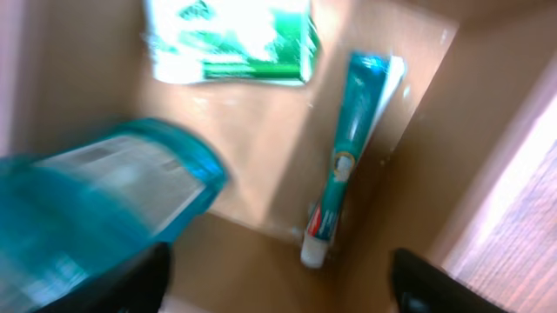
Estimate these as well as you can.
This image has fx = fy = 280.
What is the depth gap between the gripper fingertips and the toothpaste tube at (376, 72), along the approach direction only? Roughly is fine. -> 10 centimetres
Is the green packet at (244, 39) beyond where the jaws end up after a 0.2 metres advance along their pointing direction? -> no
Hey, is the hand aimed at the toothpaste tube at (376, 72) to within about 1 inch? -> no
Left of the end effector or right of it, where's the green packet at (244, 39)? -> left
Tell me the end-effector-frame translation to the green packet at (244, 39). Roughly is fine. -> 2 centimetres left, then 6 centimetres up, then 10 centimetres forward
